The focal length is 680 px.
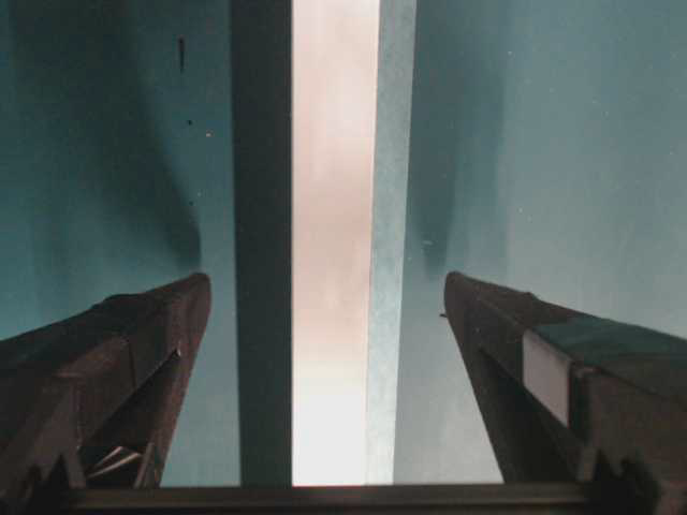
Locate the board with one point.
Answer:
(334, 237)

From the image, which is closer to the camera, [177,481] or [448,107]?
[448,107]

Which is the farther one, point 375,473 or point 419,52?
point 375,473

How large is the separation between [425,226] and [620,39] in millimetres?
64

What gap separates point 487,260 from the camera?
0.571 ft

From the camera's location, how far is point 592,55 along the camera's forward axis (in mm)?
163

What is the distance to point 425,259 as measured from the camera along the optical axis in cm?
17.4

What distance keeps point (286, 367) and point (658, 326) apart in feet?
0.324

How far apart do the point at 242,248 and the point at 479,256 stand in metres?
0.060

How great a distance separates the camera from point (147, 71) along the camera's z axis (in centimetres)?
16.1

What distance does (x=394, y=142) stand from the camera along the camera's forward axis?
0.546ft

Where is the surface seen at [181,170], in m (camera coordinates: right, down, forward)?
(-0.036, -0.020, 0.166)

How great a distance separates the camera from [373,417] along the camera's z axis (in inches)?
7.22

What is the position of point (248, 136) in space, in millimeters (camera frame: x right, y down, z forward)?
(-20, -28, 165)

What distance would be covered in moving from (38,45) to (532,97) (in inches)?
4.64

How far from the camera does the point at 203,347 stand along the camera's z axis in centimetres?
17.7

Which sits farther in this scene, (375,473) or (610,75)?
(375,473)

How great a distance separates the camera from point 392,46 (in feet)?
0.529
